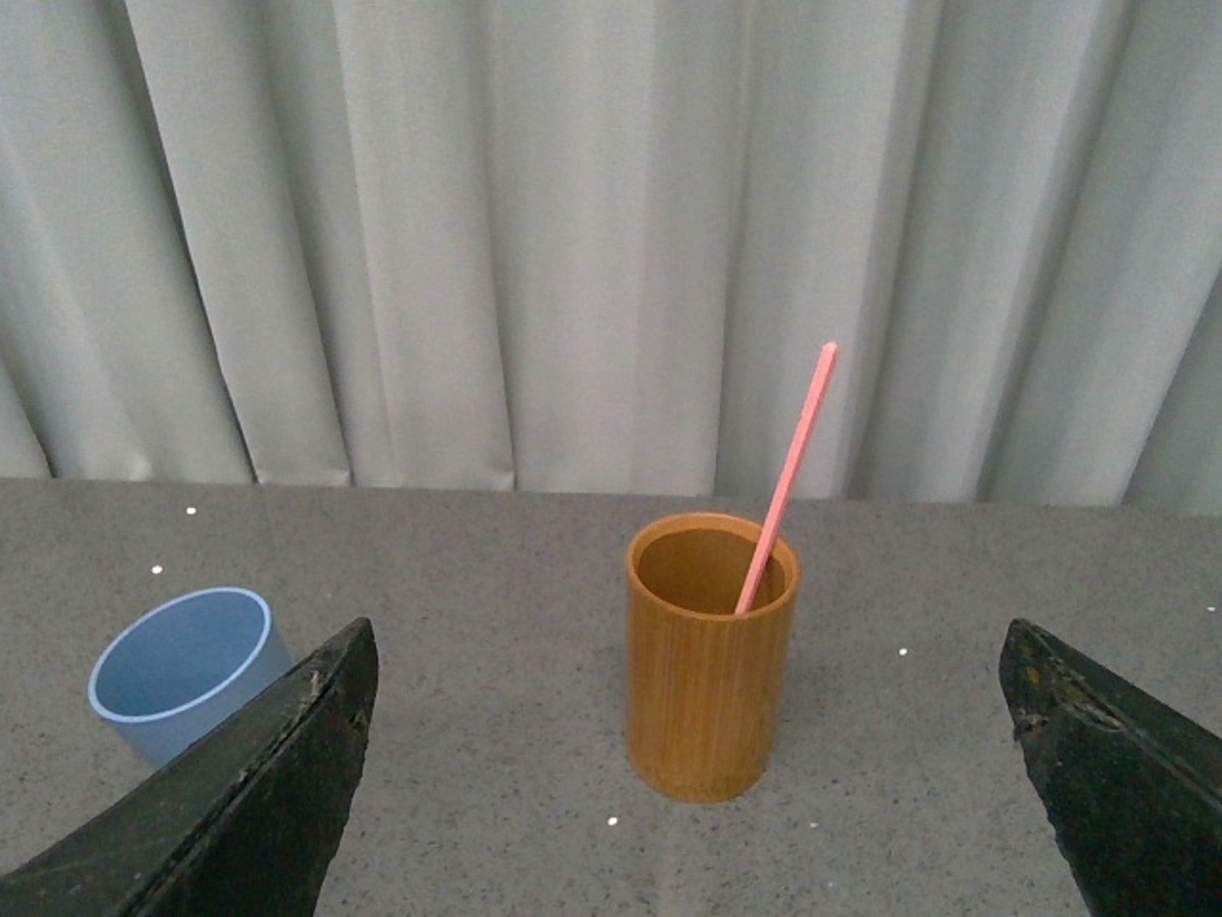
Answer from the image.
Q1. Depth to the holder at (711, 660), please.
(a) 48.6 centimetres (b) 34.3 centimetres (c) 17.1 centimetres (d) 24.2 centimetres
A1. b

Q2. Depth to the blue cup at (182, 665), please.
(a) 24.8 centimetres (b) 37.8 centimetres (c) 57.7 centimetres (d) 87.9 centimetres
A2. b

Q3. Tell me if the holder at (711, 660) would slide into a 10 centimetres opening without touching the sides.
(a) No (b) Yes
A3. b

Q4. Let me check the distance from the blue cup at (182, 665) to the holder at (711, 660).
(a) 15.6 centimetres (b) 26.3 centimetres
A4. b

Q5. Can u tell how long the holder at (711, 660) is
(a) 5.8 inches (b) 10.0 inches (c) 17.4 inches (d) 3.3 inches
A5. a

